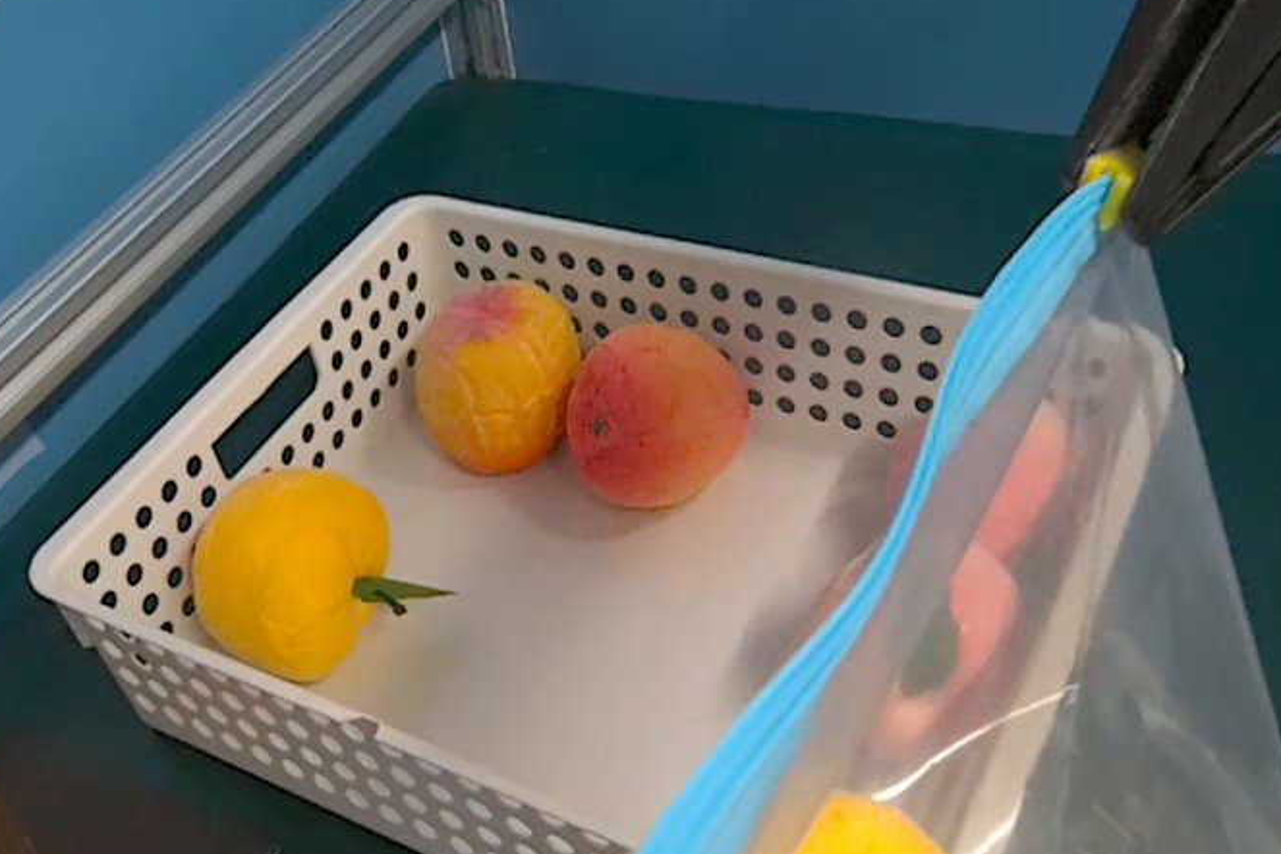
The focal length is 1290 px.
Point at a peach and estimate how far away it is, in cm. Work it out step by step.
Pixel: (657, 412)
Opposite edges: (588, 480), (717, 350)
Size in the image = √((717 - 588)² + (480 - 350)²) = 183 px
True size ≈ 7.0 cm
Depth = focal length · true size / size in the image = 1290 · 7.0 / 183 = 49.3 cm
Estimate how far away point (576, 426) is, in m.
0.524
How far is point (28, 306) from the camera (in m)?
0.585
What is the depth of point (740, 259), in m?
0.517
